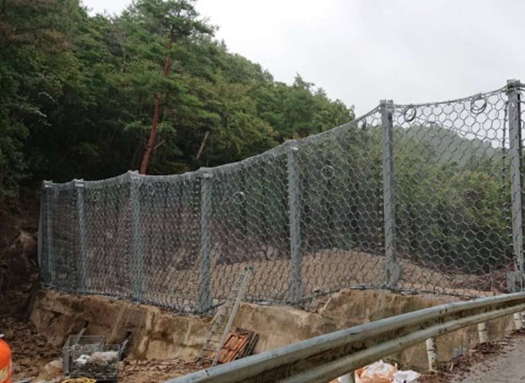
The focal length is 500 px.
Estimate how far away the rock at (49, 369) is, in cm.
669.7
